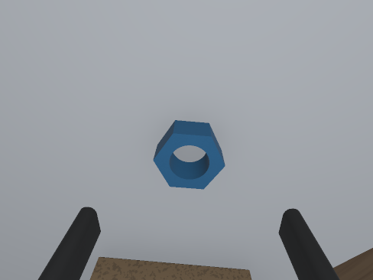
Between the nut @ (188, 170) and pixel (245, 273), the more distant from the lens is pixel (245, 273).
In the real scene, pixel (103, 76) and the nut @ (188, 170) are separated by 66 millimetres, point to point.
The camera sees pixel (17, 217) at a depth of 160 millimetres.
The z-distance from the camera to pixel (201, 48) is 108 millimetres.
